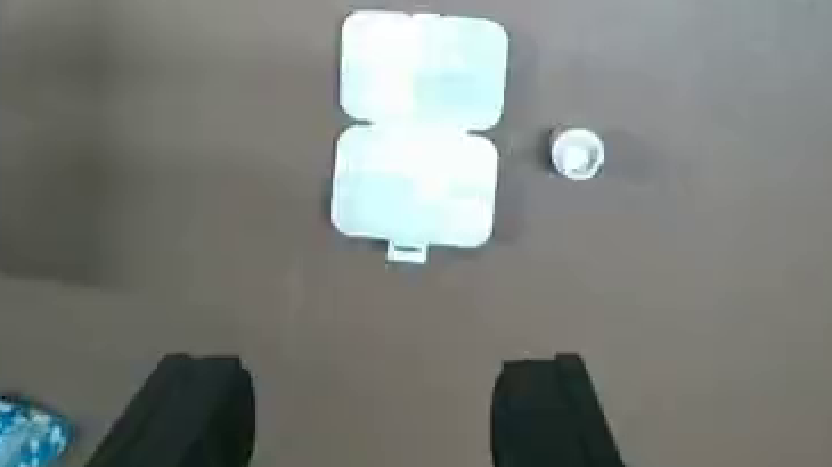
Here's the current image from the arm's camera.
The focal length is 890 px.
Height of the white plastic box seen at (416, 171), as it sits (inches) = 1.0
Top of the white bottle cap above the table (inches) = 1.8
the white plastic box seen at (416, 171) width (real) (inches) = 3.9
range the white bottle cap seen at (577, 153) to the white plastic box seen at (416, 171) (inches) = 4.4
